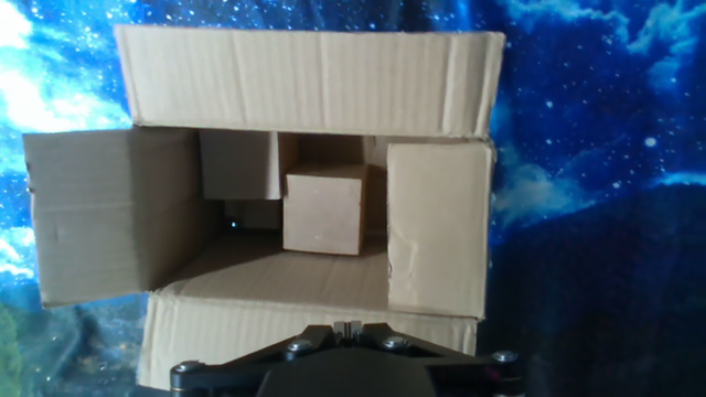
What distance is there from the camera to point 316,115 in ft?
0.88

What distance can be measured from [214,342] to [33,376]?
33.1cm

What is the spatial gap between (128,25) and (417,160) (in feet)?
0.55

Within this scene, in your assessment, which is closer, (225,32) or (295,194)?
(225,32)

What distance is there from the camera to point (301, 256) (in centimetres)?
37.3

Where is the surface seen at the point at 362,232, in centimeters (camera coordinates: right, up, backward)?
(0.5, -2.9, -37.5)

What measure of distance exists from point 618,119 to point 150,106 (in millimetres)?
334

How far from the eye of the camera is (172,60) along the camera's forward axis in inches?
10.37

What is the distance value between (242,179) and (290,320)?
113 millimetres

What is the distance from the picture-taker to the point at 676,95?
1.235 ft

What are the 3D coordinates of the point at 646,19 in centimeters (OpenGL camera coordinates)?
(21.3, 12.8, -36.6)

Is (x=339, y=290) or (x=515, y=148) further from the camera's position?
(x=515, y=148)

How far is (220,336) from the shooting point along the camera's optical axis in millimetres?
305

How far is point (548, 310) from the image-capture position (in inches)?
16.81

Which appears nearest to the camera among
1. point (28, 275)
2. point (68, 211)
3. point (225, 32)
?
point (225, 32)

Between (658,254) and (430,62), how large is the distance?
28.6 cm

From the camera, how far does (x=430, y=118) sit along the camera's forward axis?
0.26m

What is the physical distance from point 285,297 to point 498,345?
0.22 metres

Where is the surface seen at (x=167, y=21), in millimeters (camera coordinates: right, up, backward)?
(-155, 141, -411)

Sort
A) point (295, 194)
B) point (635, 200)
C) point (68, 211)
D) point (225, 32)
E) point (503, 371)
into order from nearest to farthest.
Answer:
1. point (503, 371)
2. point (225, 32)
3. point (68, 211)
4. point (295, 194)
5. point (635, 200)

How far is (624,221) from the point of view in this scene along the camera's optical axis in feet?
1.32

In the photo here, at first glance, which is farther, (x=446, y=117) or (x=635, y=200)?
(x=635, y=200)

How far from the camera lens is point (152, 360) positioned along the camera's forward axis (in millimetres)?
309
